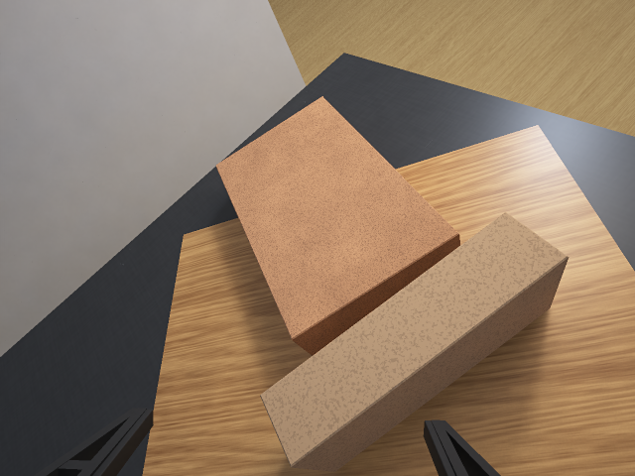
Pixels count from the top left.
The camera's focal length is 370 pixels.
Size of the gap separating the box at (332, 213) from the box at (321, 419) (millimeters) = 21 mm
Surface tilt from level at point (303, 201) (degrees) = 0°
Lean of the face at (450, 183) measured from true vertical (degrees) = 90°
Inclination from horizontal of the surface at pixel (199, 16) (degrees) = 90°
